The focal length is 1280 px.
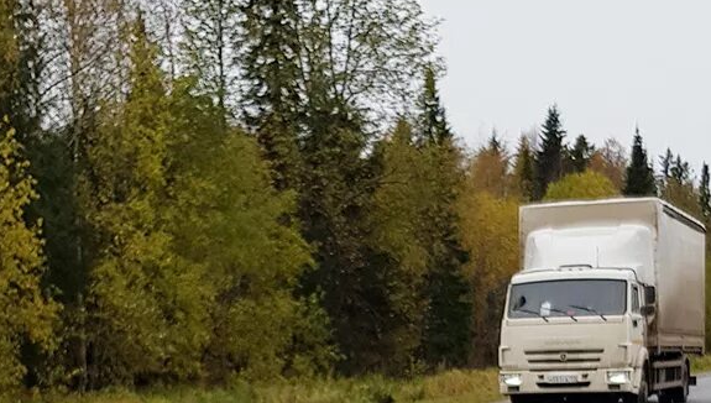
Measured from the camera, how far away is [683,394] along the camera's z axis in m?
28.8

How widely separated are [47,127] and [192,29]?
11.5m

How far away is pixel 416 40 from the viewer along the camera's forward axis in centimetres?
4482

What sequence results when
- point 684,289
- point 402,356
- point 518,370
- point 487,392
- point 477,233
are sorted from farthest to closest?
point 477,233, point 402,356, point 487,392, point 684,289, point 518,370

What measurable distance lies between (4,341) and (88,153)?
967 cm

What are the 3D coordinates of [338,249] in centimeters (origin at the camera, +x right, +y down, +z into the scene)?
(-63, 176, 4757)

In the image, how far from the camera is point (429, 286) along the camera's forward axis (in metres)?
64.2

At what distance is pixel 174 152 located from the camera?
37.2 m

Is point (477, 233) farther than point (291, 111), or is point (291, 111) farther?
point (477, 233)

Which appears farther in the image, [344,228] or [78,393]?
[344,228]

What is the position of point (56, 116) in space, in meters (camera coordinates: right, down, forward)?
(-7.80, -2.21, 33.71)

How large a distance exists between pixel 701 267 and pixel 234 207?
48.1 feet

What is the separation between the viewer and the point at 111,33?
31945 mm

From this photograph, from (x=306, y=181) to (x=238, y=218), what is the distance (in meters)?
7.74

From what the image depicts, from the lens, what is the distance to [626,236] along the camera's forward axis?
25.5 meters

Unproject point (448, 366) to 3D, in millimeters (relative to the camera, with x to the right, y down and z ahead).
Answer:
(4995, 8872, 68815)

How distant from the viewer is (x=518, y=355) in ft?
78.6

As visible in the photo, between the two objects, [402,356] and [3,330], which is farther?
[402,356]

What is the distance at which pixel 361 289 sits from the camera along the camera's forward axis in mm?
52208

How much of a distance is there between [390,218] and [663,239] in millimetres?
20581

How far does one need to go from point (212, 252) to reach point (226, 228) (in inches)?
33.6

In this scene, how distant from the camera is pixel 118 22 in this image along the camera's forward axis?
1271 inches

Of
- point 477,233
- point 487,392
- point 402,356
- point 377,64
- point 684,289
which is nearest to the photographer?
point 684,289
